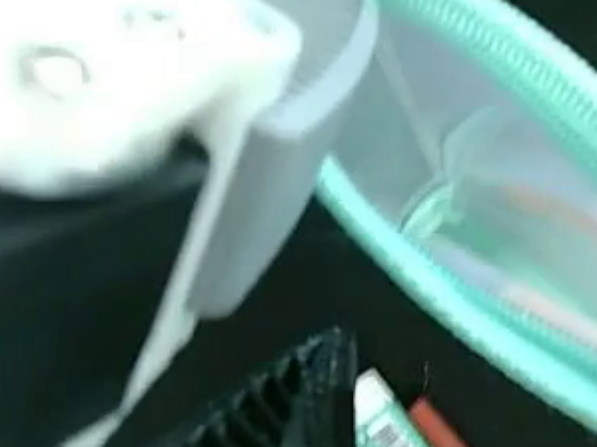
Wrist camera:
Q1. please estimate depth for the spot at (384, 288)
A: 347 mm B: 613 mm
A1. A

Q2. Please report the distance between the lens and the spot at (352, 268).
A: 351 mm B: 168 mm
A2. A

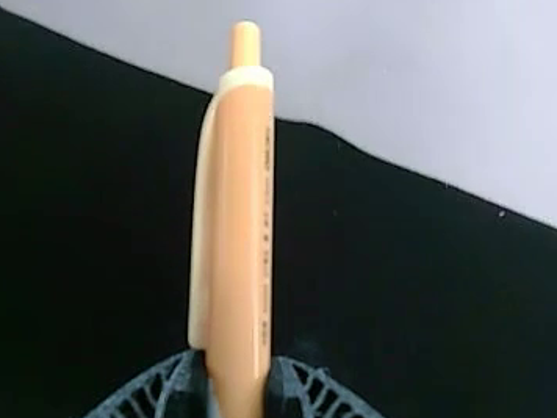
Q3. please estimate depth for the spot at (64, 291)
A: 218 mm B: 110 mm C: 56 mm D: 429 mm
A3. D

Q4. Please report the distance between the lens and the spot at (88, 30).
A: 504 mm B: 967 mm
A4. A

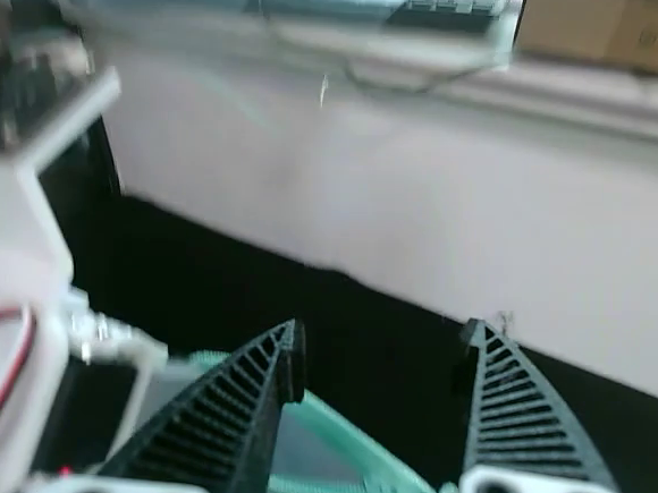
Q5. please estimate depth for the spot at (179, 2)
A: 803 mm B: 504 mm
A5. B

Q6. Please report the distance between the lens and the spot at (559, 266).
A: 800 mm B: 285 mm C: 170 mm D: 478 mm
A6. D

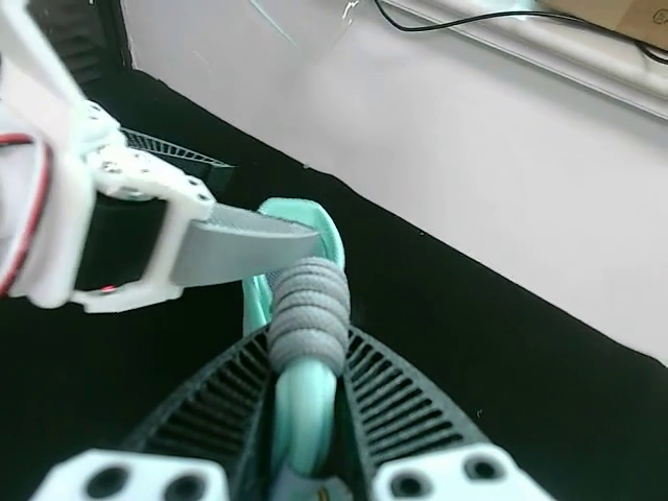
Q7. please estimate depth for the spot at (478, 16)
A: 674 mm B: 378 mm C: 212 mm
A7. B

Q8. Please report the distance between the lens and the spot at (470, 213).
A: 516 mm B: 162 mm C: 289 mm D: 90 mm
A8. A

